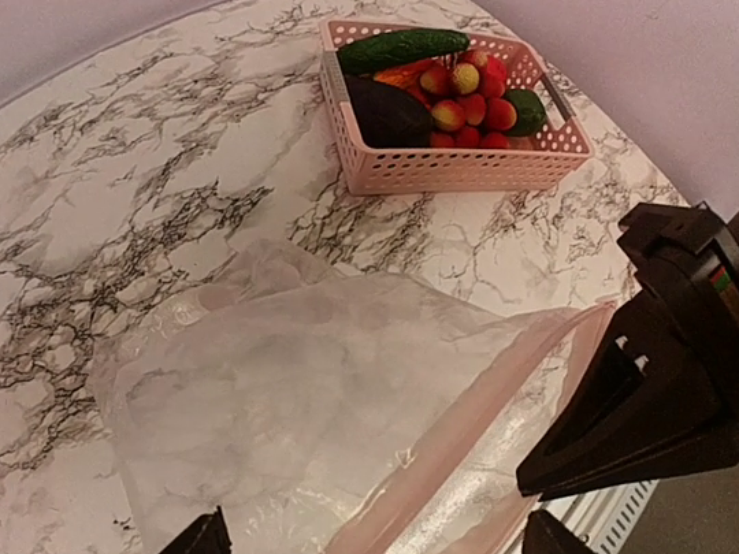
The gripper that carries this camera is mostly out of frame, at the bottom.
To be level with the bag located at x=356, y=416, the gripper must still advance 24.5 cm.
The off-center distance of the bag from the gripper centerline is 1.3 cm left.
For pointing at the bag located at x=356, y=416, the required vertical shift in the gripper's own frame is down.
